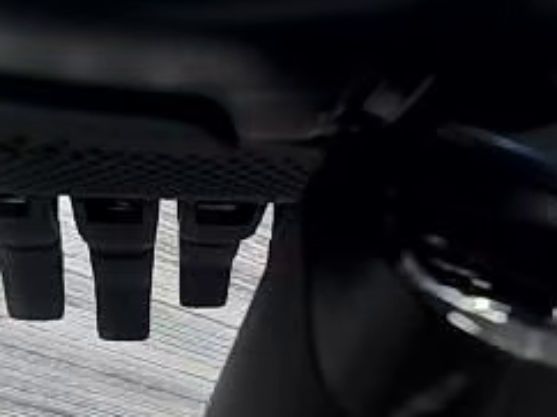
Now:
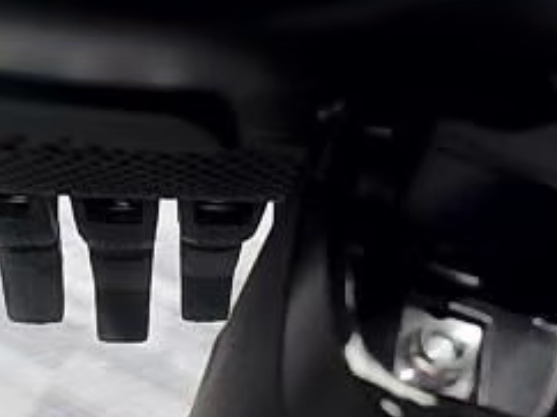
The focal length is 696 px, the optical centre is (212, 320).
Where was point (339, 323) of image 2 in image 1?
moved
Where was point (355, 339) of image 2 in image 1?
moved
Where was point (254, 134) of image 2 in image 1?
on the gripper
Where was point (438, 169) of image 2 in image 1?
on the gripper
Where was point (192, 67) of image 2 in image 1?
on the gripper
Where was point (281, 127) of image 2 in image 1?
on the gripper
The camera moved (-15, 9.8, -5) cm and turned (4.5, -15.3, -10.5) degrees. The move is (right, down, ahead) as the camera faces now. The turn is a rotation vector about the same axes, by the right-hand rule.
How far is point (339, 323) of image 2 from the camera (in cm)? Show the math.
Match in image 1: it moved, so can't triangulate
Depth ≈ 7.0 cm
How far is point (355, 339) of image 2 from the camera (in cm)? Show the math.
Match in image 1: it moved, so can't triangulate
Depth ≈ 6.9 cm
